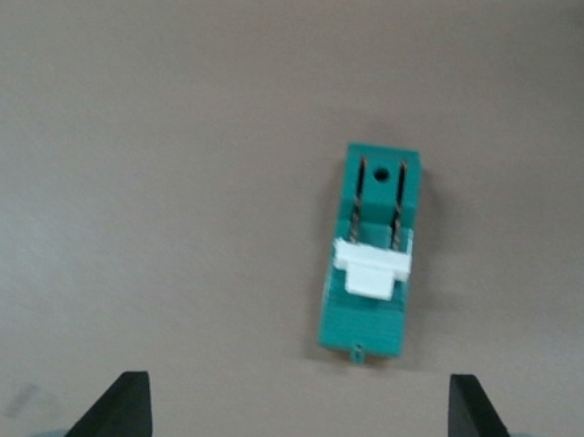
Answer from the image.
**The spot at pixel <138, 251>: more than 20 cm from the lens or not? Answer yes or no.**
Yes

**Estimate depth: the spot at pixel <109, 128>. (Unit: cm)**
35.4 cm

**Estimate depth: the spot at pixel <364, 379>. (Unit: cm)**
28.8 cm

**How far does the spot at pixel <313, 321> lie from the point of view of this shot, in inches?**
11.8 in

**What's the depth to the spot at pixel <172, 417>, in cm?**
29.0 cm

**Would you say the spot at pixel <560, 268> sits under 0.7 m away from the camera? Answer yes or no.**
Yes

